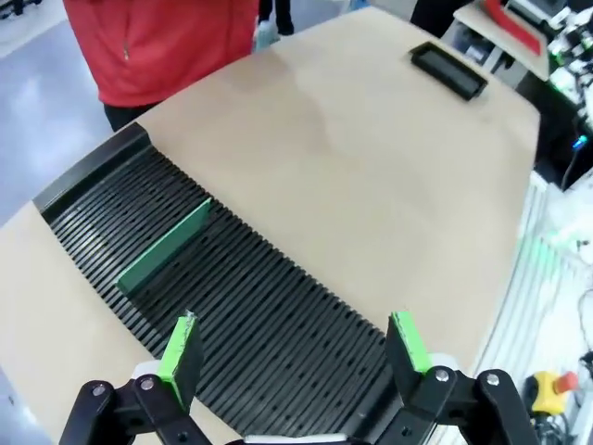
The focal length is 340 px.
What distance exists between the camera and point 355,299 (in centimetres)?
38.2

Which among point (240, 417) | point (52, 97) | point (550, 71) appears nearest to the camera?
point (240, 417)

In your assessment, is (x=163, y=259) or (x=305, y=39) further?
(x=305, y=39)

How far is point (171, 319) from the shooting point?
0.32 m

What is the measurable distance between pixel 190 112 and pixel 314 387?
425 mm

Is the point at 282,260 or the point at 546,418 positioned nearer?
the point at 282,260

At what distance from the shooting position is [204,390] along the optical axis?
0.28 metres

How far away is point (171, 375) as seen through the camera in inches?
3.83

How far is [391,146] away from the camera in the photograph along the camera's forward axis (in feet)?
1.72

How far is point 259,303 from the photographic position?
0.34 m

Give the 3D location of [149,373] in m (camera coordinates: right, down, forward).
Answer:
(-0.050, 0.049, 0.099)

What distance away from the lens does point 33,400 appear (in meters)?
0.25

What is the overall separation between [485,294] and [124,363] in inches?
18.06

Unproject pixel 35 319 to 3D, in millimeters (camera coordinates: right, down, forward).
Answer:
(-297, 105, 291)

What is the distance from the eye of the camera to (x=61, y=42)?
1.97 m

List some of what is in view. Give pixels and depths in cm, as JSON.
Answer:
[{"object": "tray", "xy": [448, 70], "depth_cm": 69.8}]

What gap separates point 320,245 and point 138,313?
0.739 feet

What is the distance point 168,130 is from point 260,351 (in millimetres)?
343
